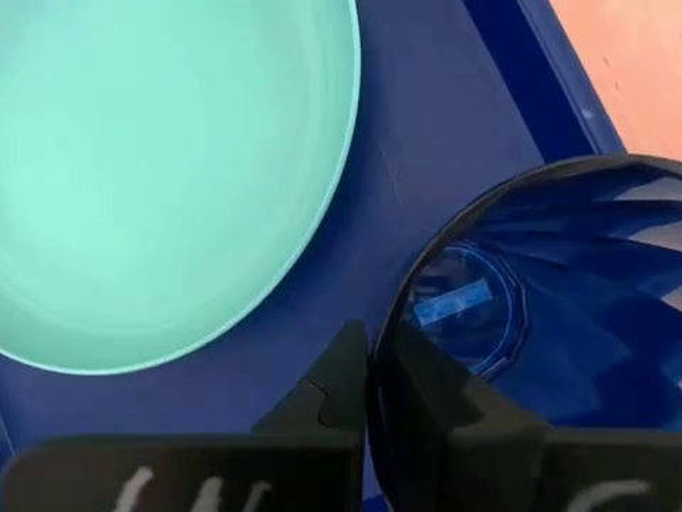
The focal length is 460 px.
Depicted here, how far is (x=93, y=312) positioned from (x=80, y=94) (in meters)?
0.12

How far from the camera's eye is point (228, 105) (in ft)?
0.72

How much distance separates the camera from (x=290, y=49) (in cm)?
20.9

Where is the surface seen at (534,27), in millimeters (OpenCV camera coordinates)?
(74, -87, 177)

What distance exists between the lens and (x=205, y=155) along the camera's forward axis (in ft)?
0.73

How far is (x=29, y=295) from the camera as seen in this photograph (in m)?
0.23

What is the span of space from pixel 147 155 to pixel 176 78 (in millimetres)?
41

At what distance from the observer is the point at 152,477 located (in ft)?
0.11

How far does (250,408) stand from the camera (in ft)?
0.72

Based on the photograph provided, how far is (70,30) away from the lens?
240 millimetres

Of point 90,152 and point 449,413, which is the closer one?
point 449,413

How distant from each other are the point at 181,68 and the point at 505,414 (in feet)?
0.73

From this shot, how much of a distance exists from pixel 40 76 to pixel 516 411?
0.941ft

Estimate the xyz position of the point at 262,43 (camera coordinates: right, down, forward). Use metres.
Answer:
(-0.037, -0.100, 0.214)

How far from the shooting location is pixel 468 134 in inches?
7.87

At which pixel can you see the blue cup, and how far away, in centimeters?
(603,286), 14.3 centimeters

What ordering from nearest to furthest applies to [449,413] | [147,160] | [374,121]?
[449,413] → [374,121] → [147,160]

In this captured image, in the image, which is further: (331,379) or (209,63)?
(209,63)
